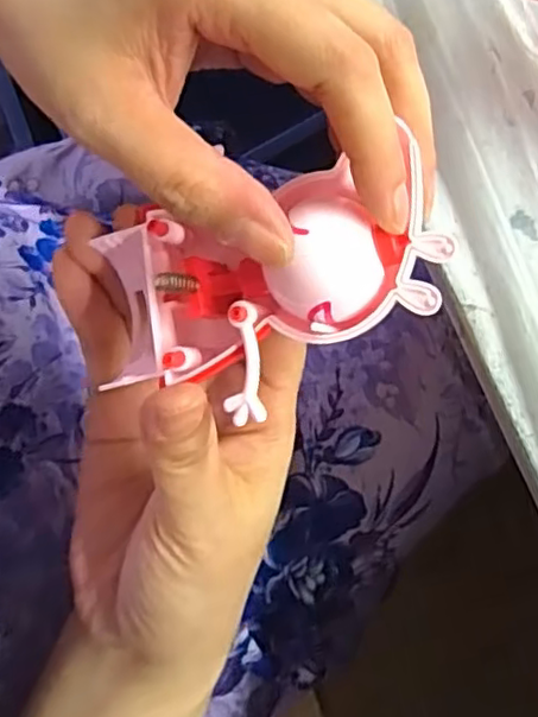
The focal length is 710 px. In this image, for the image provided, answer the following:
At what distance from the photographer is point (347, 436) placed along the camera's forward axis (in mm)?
316

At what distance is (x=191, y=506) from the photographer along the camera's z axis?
0.225 m

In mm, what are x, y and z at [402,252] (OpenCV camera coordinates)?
(36, -29, 184)

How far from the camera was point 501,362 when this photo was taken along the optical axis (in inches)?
8.85

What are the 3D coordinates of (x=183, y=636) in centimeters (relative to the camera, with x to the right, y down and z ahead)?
(-2.2, 7.9, 25.5)

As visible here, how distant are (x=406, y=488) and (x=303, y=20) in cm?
22.1

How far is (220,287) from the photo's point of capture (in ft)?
0.681

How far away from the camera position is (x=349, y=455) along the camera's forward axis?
1.041 ft

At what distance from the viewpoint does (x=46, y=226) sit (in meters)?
0.417

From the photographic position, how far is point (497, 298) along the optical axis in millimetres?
225

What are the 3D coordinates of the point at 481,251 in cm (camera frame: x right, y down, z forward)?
(7.1, -3.6, 22.6)

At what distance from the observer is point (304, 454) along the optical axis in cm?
32.3

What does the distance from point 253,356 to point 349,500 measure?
14.7 cm

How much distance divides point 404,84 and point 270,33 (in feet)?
0.144

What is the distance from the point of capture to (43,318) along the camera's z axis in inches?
14.59

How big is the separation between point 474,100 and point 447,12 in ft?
0.119
